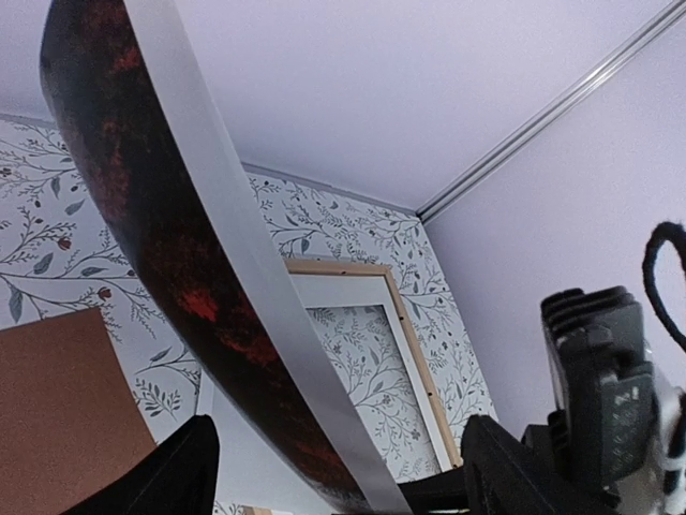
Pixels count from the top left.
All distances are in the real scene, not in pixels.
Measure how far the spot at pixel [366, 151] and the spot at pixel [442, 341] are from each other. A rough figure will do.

roughly 38 cm

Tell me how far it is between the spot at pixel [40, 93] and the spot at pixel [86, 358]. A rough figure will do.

roughly 34 cm

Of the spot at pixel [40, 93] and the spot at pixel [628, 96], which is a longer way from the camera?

the spot at pixel [628, 96]

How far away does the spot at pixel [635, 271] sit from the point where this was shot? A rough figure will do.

roughly 52 cm

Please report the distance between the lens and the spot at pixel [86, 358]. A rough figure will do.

roughly 28 cm

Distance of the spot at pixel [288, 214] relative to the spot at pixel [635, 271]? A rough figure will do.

roughly 64 cm

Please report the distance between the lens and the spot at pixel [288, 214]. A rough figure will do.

roughly 57 cm

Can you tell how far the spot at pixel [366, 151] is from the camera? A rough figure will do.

roughly 65 cm

